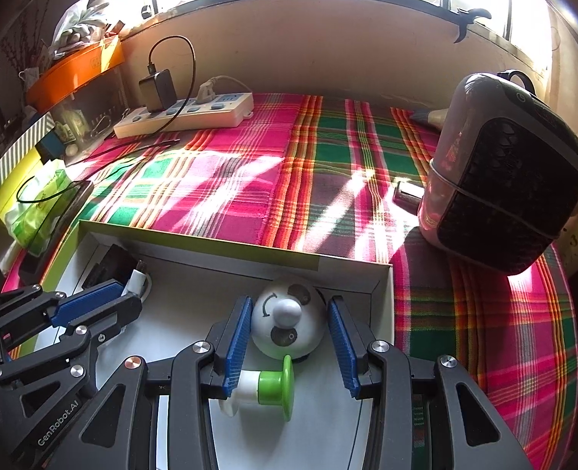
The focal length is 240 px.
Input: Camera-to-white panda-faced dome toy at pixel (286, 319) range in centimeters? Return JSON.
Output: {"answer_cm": 10.4}
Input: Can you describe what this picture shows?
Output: Black gripper fingers with blue pads reach into a white box with a green rim, around a round white item with dark spots, on a table with a colourful plaid cloth, with a power strip and a dark rounded device behind.
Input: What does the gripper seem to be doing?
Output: It seems to be picking up or putting down a small item in the box.
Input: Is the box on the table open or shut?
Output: The box is open at the top.
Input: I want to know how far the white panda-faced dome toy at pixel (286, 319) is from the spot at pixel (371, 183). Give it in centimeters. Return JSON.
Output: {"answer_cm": 15.0}
